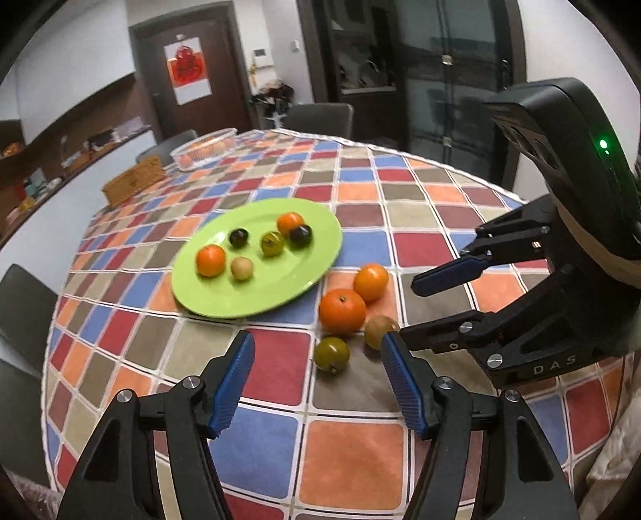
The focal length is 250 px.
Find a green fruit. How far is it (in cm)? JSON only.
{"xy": [330, 353], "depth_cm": 17.5}
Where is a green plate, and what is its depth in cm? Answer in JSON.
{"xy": [283, 277], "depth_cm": 26.6}
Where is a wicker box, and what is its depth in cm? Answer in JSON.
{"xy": [145, 174], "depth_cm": 68.9}
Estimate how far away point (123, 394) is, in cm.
6.1
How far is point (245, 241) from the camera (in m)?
0.310
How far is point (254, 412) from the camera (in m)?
0.167
